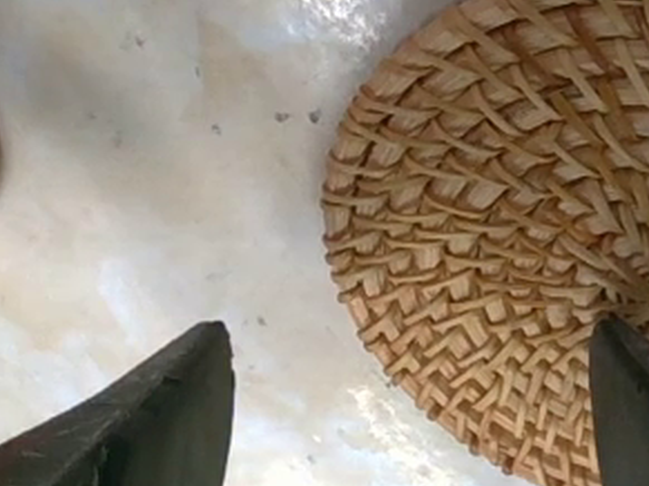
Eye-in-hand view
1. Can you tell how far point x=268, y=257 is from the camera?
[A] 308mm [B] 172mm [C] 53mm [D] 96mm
[B]
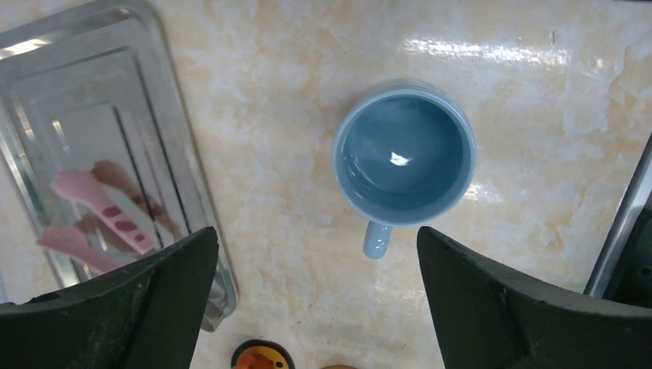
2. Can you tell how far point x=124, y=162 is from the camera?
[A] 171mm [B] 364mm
[B]
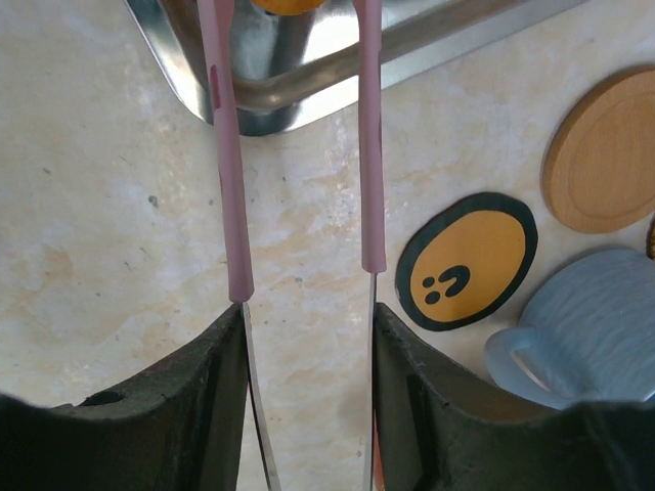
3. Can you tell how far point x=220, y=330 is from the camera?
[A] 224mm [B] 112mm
[B]
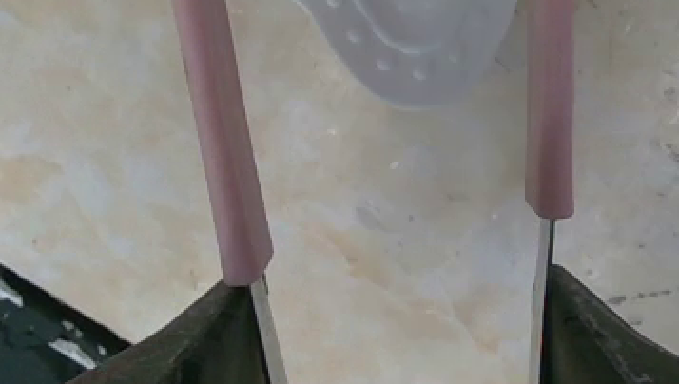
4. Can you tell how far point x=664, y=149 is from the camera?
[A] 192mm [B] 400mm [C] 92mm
[A]
